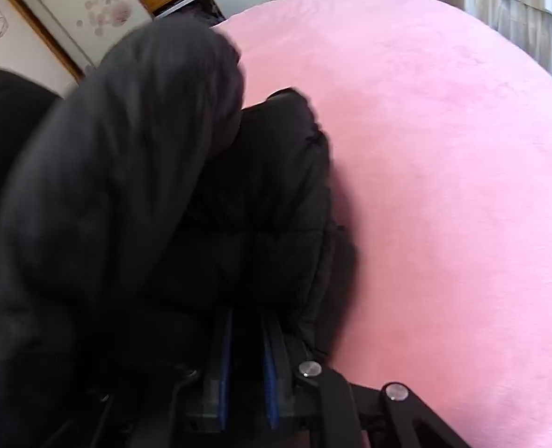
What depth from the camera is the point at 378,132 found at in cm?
22.2

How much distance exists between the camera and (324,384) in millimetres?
65

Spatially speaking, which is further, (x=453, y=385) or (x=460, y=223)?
(x=460, y=223)

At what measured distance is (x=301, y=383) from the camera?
0.07 metres

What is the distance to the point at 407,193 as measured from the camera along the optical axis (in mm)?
178

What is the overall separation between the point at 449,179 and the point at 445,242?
0.165ft

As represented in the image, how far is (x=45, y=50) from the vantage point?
1.43m

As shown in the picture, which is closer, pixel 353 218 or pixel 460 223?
pixel 460 223

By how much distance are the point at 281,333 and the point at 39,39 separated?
275.0cm

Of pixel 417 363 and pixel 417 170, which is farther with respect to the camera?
pixel 417 170

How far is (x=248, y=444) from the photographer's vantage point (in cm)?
8.6

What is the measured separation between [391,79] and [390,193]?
6.28 inches

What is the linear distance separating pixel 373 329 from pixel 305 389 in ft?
0.28

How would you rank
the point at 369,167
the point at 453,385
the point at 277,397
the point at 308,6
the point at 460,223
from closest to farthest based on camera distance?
the point at 277,397 < the point at 453,385 < the point at 460,223 < the point at 369,167 < the point at 308,6

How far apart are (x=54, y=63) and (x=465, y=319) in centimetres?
272.6

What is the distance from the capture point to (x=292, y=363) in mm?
75

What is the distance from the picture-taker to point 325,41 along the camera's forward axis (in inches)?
15.44

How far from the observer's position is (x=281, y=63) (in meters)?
0.40

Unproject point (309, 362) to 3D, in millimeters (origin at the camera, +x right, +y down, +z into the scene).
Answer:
(11, 40, 76)

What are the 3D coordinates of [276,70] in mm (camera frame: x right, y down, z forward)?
(6, -230, 385)

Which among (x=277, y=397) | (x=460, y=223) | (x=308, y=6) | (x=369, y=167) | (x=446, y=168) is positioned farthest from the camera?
(x=308, y=6)

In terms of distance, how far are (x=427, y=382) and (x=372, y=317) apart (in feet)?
0.16

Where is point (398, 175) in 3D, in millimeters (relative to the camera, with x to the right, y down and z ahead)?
(88, -35, 189)
